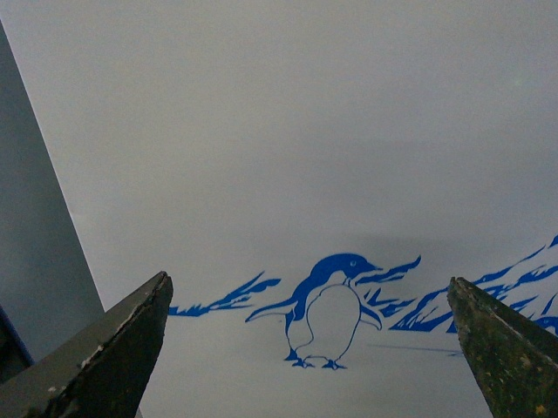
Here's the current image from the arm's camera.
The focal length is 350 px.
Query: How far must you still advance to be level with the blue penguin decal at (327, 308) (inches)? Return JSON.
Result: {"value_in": 4.5}
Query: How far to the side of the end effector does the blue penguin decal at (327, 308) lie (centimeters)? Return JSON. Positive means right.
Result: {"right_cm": 2.8}
